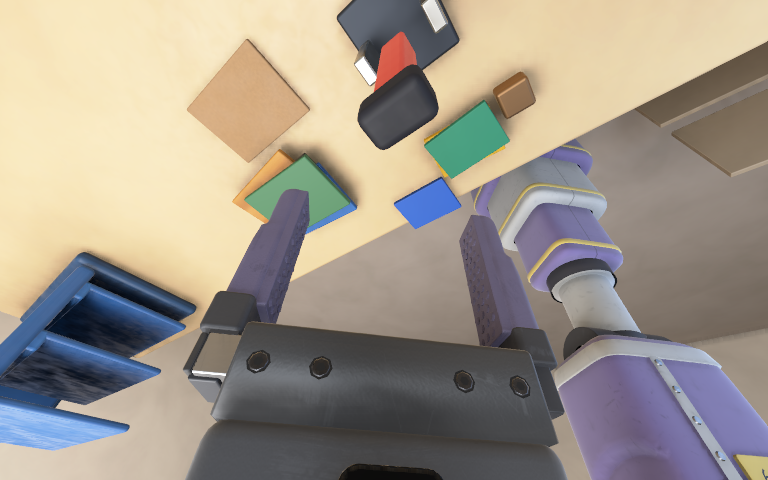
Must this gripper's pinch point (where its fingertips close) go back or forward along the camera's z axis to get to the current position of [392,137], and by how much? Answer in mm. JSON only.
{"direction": "forward", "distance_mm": 86}

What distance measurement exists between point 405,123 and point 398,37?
0.525ft

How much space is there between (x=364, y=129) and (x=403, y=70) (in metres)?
0.048

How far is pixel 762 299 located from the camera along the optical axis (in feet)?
6.584

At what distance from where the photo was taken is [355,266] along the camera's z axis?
1931 millimetres

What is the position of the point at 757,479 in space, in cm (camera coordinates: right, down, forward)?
(40.8, 26.1, 32.1)

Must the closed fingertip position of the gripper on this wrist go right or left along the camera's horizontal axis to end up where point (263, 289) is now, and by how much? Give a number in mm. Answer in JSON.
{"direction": "left", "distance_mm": 37}

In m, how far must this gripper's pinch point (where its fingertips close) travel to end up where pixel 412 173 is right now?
0.489

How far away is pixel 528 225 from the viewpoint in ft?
2.321

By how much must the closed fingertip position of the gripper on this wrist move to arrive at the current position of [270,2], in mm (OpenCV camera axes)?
(-161, -323, 283)

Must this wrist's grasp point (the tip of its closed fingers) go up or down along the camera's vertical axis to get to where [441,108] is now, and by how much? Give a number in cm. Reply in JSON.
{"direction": "up", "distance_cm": 21.6}

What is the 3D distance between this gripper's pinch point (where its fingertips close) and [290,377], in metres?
0.082

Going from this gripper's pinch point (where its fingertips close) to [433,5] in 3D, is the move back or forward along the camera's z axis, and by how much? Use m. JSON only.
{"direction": "forward", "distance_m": 0.199}

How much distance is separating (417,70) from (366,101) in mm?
42

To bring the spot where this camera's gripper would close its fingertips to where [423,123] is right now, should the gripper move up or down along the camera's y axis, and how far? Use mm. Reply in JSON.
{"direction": "up", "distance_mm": 73}

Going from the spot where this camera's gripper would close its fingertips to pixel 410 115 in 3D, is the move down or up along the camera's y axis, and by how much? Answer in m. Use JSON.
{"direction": "up", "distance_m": 0.076}

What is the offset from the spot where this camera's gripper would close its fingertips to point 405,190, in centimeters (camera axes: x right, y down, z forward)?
(4.4, -9.6, 50.0)

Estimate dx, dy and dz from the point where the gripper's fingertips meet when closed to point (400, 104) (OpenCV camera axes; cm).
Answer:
(0.9, -8.2, 6.9)

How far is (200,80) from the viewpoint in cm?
49.0

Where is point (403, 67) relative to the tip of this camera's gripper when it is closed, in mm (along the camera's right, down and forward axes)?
(13, -123, 98)
